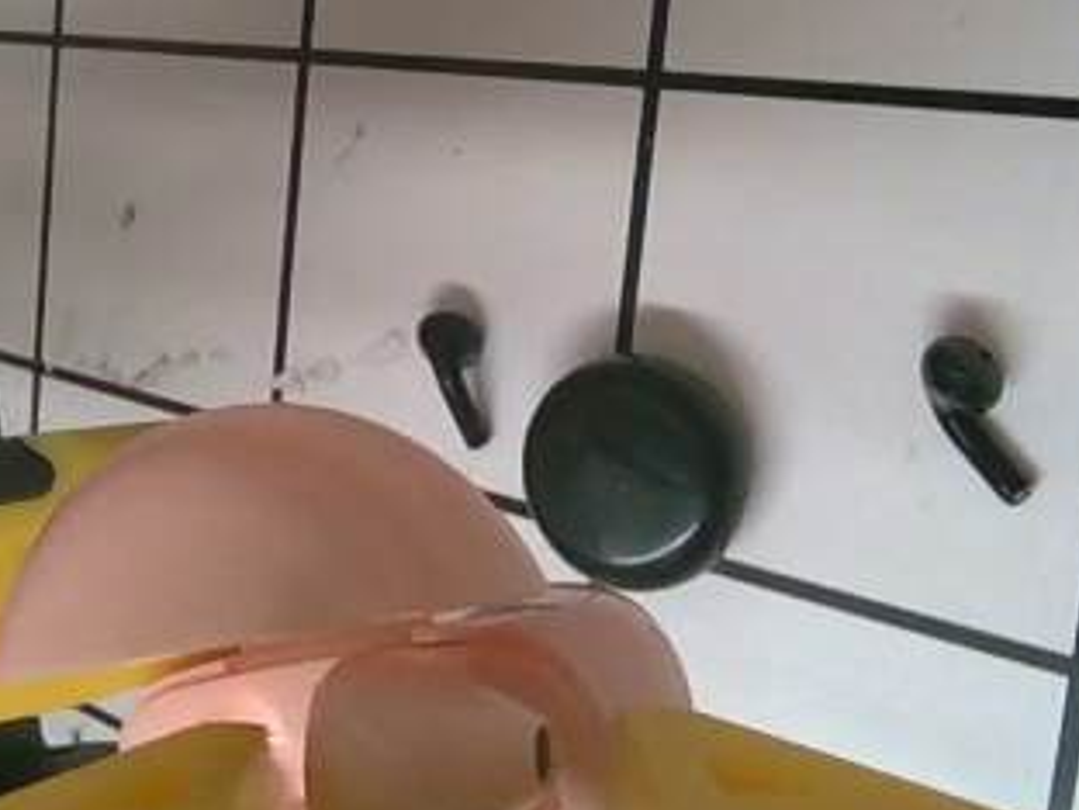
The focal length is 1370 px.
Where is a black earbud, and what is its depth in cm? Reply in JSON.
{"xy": [959, 375], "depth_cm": 25.0}
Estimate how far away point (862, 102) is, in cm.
26.6
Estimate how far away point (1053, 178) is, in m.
0.246
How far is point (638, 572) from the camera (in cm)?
28.4
